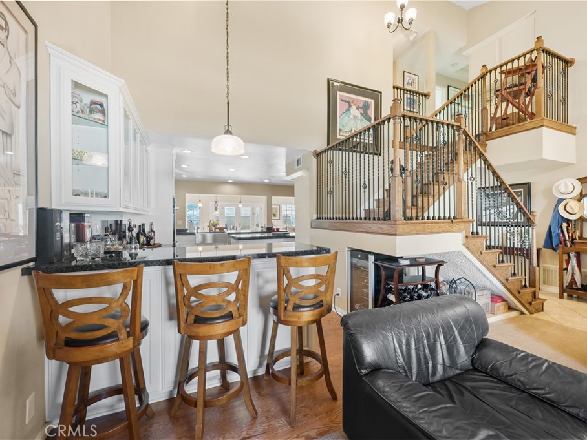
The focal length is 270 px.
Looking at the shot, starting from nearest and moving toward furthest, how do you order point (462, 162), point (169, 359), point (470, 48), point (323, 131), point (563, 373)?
1. point (563, 373)
2. point (169, 359)
3. point (462, 162)
4. point (323, 131)
5. point (470, 48)

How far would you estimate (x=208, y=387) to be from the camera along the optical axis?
83.5 inches

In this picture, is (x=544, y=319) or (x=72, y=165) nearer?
(x=72, y=165)

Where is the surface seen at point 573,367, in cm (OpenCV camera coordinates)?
(260, 137, 242)

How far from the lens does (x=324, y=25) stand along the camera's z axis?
398 centimetres

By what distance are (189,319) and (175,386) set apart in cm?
83

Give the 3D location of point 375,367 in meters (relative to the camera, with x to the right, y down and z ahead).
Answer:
(0.43, 0.77, 1.38)

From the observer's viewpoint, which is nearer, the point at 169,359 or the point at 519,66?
the point at 169,359

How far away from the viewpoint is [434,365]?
1.55 m

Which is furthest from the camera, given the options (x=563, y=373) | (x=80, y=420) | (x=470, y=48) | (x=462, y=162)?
(x=470, y=48)

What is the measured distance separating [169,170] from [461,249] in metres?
4.00

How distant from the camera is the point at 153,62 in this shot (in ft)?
10.2

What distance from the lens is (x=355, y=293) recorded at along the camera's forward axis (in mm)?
3828

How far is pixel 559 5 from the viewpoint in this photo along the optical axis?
4778 millimetres

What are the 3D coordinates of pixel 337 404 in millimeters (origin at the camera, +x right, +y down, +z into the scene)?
(312, 1304, 1897)

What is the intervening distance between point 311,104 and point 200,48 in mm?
1584

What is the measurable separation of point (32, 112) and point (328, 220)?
3251 mm

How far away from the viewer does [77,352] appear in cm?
134

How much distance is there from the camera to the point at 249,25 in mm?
3532

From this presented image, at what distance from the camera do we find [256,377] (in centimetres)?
226

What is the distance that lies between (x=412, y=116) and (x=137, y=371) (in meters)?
3.33

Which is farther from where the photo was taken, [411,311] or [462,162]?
[462,162]

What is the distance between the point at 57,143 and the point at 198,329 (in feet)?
4.86
